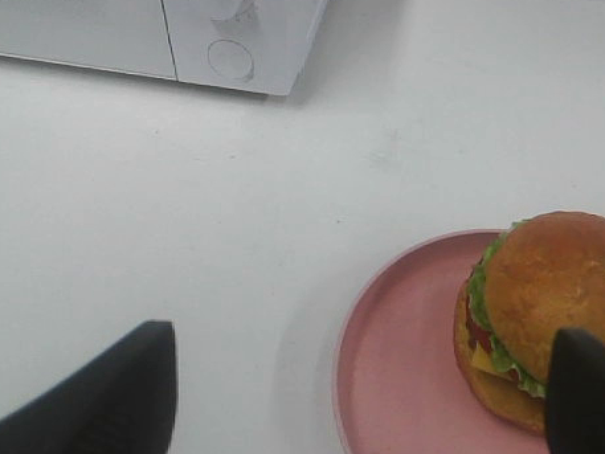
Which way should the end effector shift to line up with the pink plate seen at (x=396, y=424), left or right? Looks like right.
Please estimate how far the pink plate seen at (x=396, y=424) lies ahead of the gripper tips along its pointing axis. 187 mm or so.
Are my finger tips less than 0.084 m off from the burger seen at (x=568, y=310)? No.
